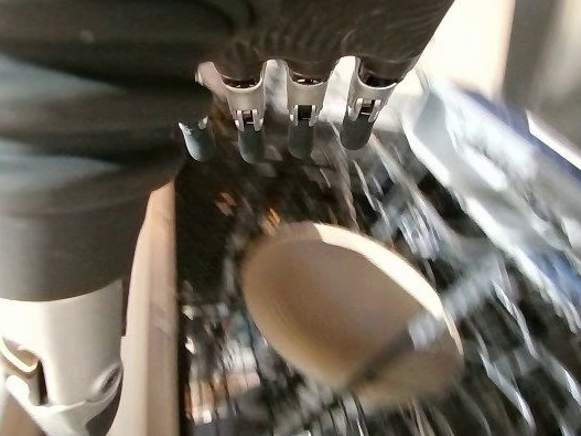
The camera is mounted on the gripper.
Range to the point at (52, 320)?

58 mm

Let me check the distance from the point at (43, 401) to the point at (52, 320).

26 mm

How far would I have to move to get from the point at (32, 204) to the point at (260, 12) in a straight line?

48 mm

